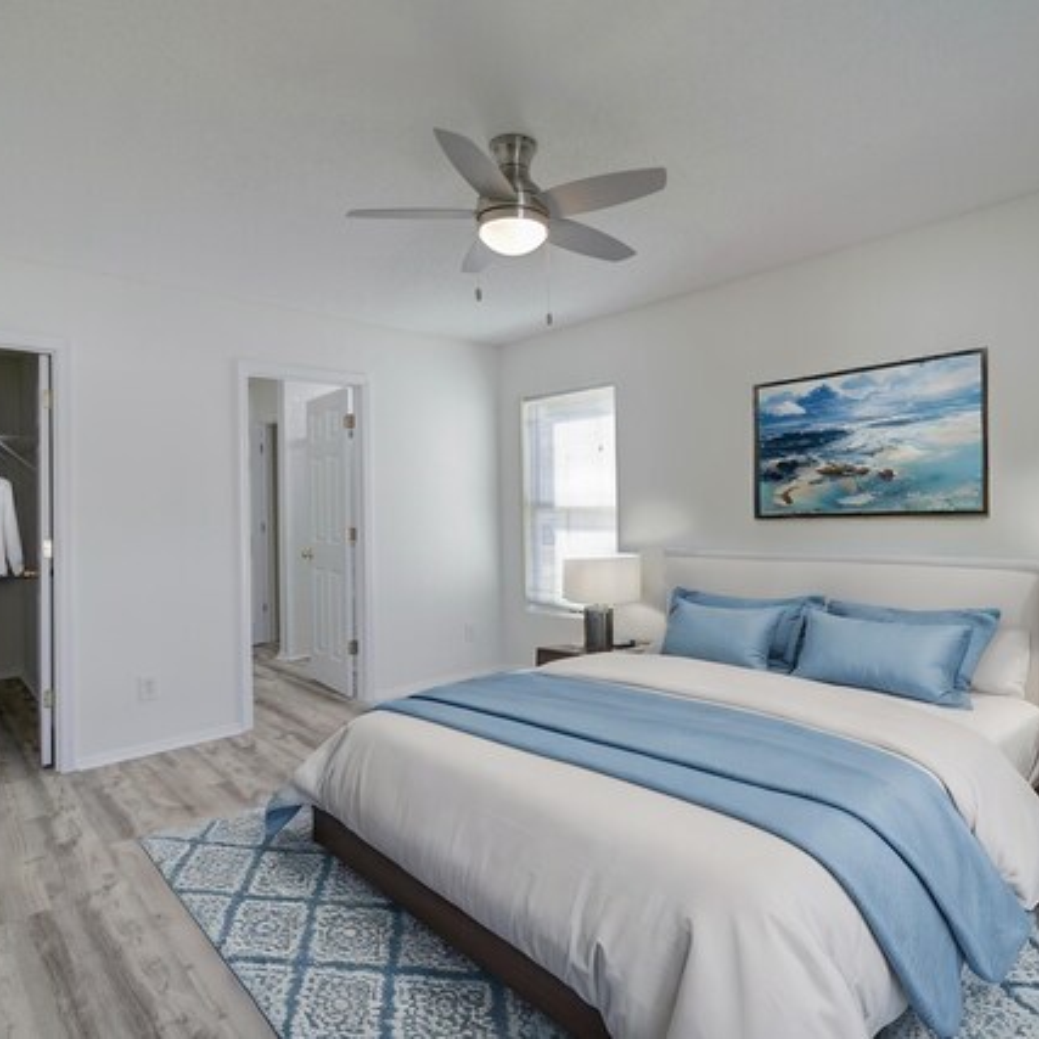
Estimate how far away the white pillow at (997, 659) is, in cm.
288.7
